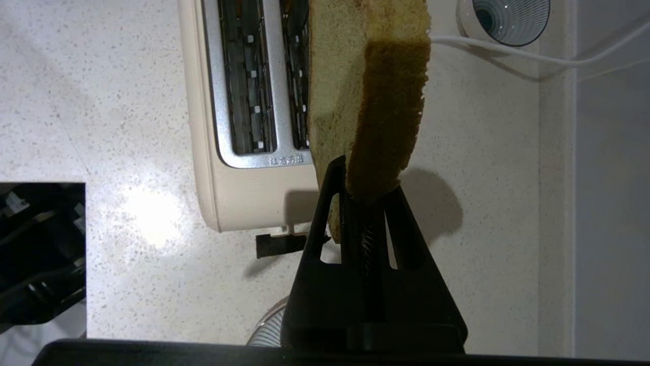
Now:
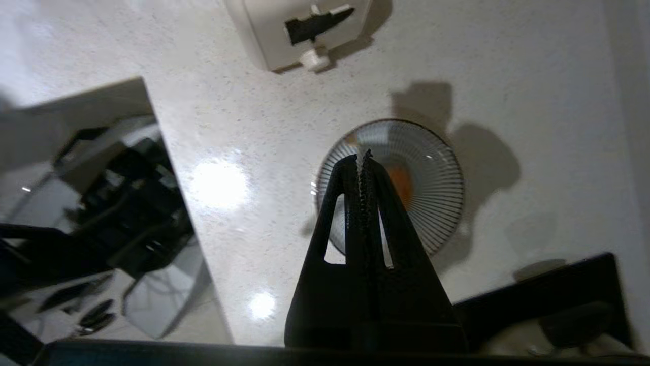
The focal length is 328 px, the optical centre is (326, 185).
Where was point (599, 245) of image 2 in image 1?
out of view
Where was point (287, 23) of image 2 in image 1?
[259, 237]
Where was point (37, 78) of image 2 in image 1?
out of view
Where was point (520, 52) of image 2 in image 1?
[465, 249]
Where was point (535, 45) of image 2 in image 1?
[479, 245]
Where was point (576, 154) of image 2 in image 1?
[493, 350]
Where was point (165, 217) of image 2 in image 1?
[65, 263]
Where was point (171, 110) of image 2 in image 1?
[107, 227]
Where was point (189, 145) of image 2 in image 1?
[115, 269]
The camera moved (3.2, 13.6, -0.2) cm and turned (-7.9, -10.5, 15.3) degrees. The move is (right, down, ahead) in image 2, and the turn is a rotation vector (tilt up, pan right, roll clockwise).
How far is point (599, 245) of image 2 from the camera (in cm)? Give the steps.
In image 1: out of view, so can't triangulate
Estimated depth ≈ 46.0 cm
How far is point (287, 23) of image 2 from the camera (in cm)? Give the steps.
In image 1: (259, 237)
Lens distortion: small
Corrected for the turn = (259, 237) rotated by (7.9, 10.5, -15.3) degrees = (330, 199)
Parallax in y = 199 − 23 = 176 px
Pixels from centre = 199 − 185 = 14 px
Depth = (focal length × move down − pixels from centre × move ahead) ÷ parallax = (328 × 13.6 − 14 × (-0.2)) ÷ 176 = (4460.8 − (-2.8)) ÷ 176 = 4463.6 ÷ 176 = 25.4 cm
